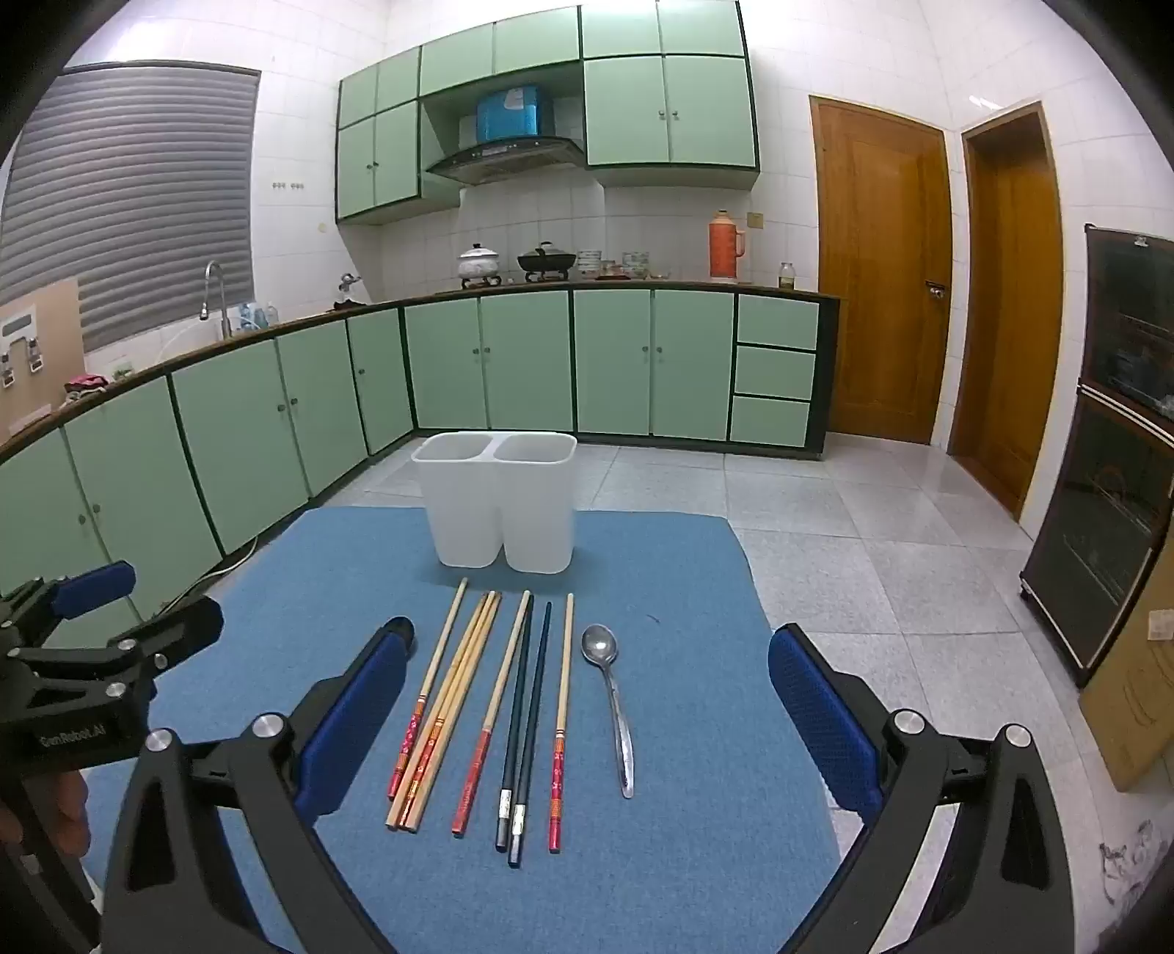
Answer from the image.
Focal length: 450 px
the white plastic two-compartment holder z-depth (millimetres):
401
distance the white plastic two-compartment holder at (495, 488) to the metal spoon at (601, 650) (millimetres):
170
the white plastic two-compartment holder real width (millimetres):
141
